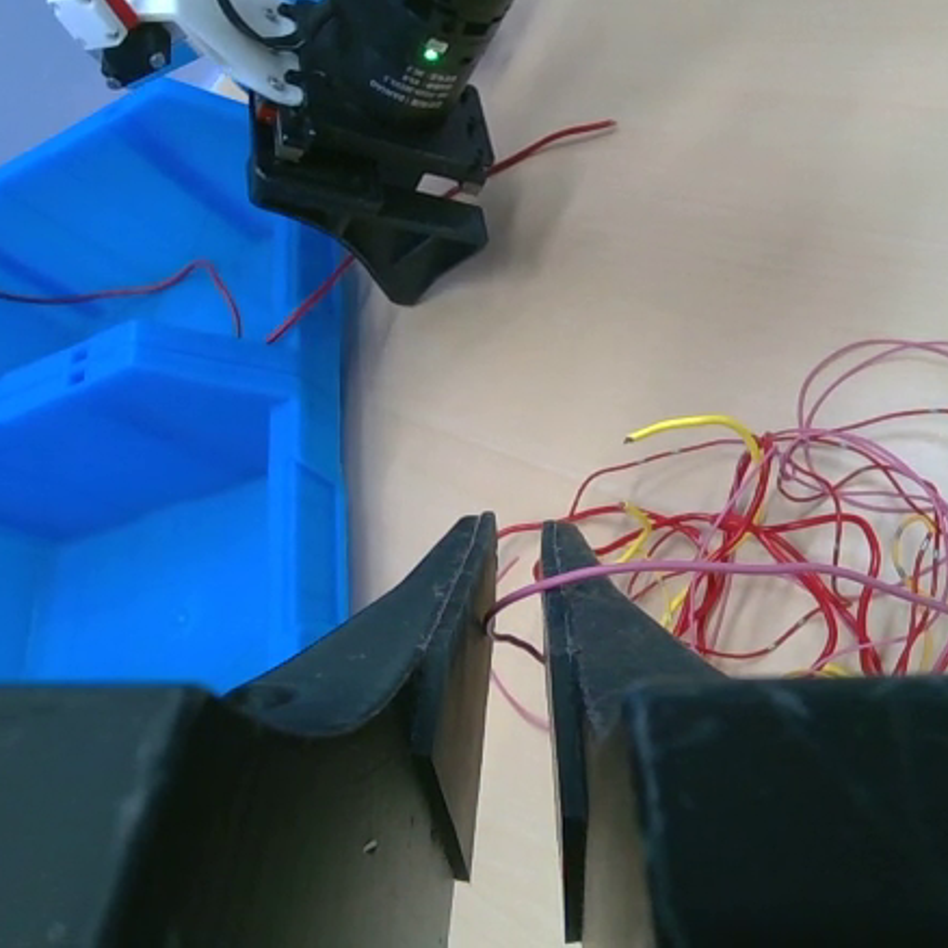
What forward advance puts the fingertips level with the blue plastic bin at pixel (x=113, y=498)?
roughly 0.168 m
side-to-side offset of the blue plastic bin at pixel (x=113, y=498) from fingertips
0.217 m to the left
